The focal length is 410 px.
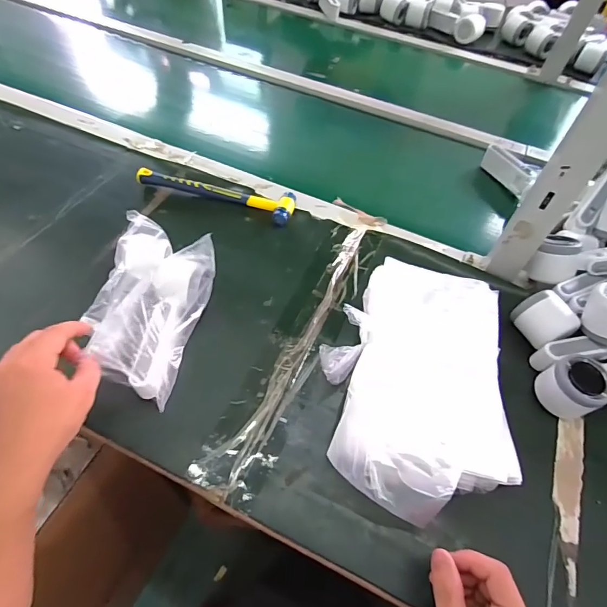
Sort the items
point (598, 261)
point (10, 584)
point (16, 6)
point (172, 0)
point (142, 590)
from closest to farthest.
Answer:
1. point (10, 584)
2. point (598, 261)
3. point (142, 590)
4. point (16, 6)
5. point (172, 0)

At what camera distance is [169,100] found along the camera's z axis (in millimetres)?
1860

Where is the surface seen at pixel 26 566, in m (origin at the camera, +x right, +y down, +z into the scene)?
(-0.218, 0.208, 0.320)

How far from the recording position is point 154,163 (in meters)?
0.675

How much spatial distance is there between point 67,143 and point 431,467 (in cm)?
73.0

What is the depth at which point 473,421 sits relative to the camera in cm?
41.5

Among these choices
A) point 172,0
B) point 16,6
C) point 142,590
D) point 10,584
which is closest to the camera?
point 10,584

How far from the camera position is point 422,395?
1.387ft

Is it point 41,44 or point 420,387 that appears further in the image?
point 41,44

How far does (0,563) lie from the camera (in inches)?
11.92

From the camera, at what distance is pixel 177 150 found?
69.2 centimetres

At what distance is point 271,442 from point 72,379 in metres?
0.198

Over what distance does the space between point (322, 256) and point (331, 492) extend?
31.0 centimetres

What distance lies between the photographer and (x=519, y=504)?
42.6 centimetres

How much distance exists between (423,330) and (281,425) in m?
0.192

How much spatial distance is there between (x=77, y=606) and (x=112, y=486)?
0.265m

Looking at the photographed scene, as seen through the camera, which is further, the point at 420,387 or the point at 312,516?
the point at 420,387

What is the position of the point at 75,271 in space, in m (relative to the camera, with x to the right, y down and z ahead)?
(-0.325, -0.046, 0.576)

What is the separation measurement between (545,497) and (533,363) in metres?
0.149

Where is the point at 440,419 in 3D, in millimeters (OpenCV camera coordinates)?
(139, 118, 412)

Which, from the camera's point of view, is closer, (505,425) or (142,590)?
(505,425)

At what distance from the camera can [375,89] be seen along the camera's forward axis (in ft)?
6.575

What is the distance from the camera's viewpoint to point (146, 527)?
0.778 meters
